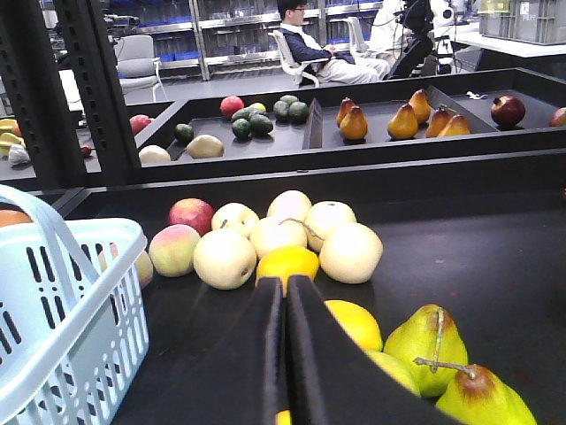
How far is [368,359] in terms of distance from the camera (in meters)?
0.078

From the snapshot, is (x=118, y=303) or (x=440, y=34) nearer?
(x=118, y=303)

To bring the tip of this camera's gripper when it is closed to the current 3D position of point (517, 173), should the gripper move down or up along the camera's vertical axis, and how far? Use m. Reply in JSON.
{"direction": "up", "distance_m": 0.076}

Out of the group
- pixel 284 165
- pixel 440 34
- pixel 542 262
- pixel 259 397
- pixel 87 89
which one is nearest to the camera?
pixel 259 397

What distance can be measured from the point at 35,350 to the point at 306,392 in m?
0.560

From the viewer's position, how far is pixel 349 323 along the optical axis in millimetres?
437

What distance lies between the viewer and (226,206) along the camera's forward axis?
2.281 feet

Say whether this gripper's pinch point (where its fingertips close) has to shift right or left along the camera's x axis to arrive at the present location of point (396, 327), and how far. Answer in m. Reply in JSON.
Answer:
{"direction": "right", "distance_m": 0.132}

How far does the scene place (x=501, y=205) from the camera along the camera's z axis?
29.57 inches

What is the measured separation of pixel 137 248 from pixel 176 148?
0.862 m

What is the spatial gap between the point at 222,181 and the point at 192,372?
745 mm

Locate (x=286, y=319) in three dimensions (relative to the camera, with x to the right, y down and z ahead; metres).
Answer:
(0.001, 0.028, 0.104)

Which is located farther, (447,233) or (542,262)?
(447,233)

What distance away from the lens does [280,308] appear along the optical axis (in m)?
0.098

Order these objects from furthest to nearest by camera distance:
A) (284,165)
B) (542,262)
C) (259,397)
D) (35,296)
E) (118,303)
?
(284,165) → (542,262) → (35,296) → (118,303) → (259,397)

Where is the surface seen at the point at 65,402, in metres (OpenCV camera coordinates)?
(-0.163, 0.153, 0.334)

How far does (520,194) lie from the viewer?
2.560ft

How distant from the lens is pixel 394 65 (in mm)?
2411

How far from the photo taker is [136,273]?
0.459 meters

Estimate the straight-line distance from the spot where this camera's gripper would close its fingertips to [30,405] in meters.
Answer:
0.263

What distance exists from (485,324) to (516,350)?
4.4cm

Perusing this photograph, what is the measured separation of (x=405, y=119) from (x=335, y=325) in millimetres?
1079

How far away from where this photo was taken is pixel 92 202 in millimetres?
813

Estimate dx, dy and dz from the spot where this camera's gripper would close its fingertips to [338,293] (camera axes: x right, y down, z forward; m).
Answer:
(0.074, 0.093, 0.452)

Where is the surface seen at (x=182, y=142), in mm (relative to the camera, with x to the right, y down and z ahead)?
(-292, -168, 1290)

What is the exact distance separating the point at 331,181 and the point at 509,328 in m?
0.393

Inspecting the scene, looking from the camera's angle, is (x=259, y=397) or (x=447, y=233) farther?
(x=447, y=233)
